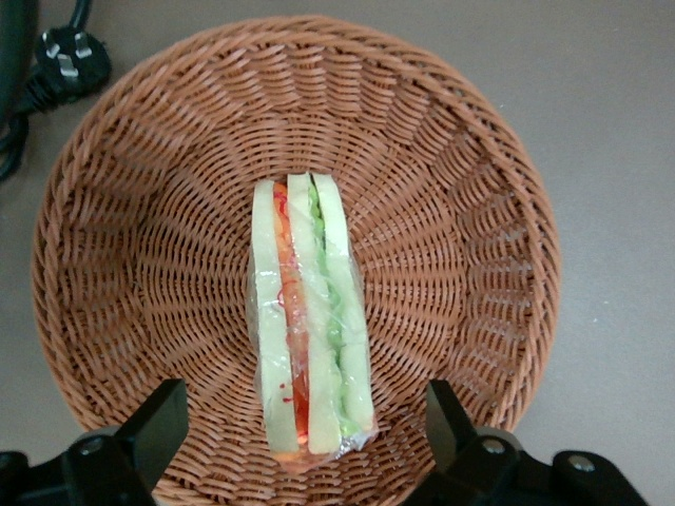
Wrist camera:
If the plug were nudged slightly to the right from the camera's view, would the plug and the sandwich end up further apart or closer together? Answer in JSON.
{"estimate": "closer together"}
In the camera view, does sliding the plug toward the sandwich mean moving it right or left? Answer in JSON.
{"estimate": "right"}
